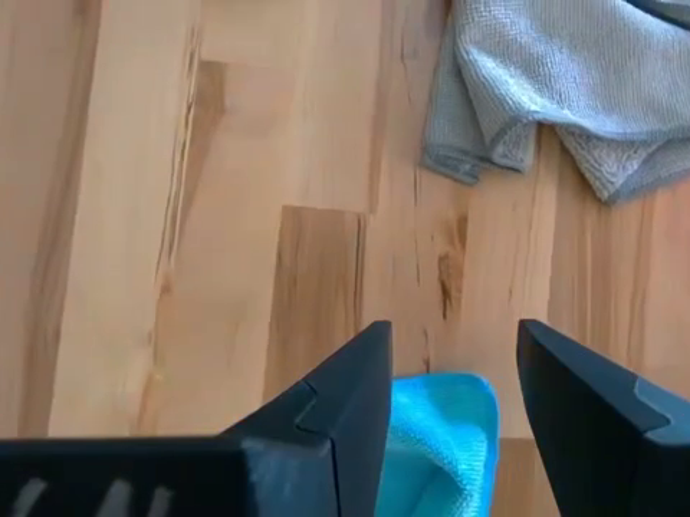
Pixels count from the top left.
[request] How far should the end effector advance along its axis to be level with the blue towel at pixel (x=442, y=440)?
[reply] 5.7 centimetres
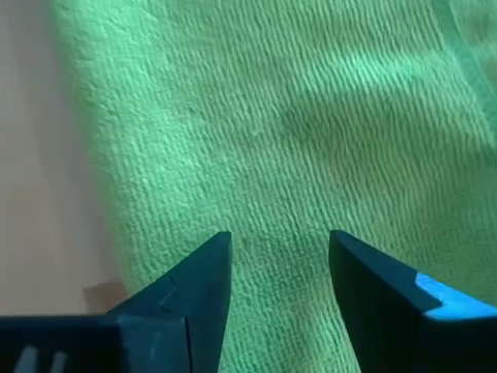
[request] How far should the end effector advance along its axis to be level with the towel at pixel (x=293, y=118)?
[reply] 3.0 centimetres
